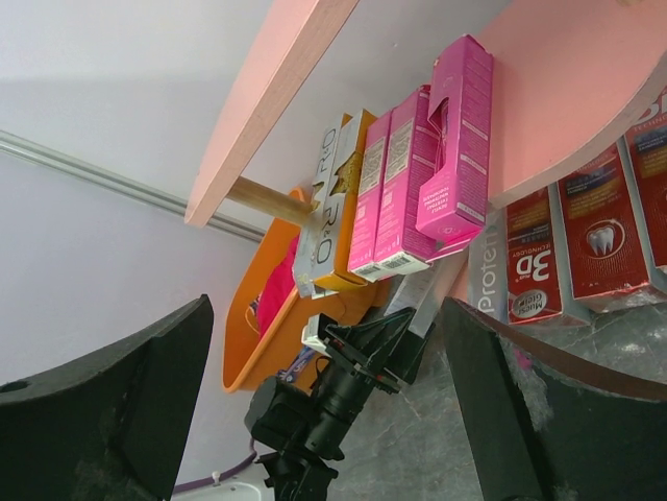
What distance is the spot at x=482, y=308 from the camera at? A rough figure will do.

420 millimeters.

Taking 900 millimeters as the threshold, is the spot at x=150, y=66 beyond it from the camera?

Nope.

Which is closer to where the photo was taken from, the spot at x=617, y=101 or the spot at x=587, y=26?

The spot at x=617, y=101.

How far away does the spot at x=438, y=212 sit from the point where this was shot? A rough figure will do.

272 millimeters.

